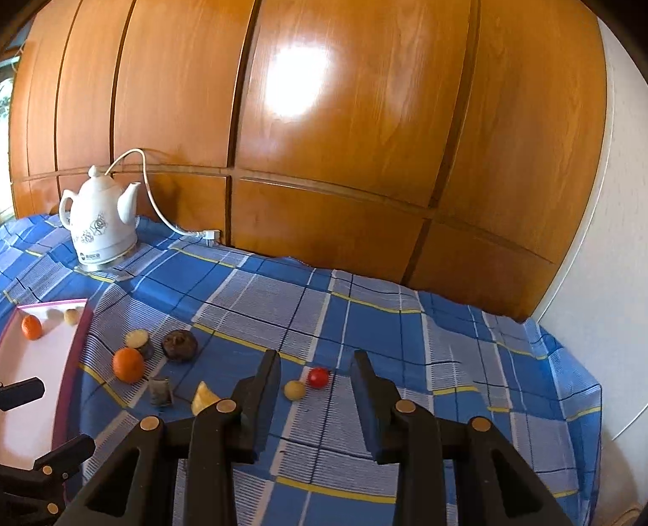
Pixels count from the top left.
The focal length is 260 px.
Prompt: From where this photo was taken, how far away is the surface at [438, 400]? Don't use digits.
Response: Twenty-nine centimetres

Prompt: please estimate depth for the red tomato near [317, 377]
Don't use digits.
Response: Twenty-eight centimetres

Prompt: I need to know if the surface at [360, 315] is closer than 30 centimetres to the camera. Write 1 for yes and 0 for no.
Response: 0

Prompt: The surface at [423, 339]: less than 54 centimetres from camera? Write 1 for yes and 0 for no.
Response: 1

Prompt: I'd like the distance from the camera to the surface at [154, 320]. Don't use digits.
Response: Thirty-one centimetres

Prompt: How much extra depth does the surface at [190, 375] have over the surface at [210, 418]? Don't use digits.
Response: Nineteen centimetres

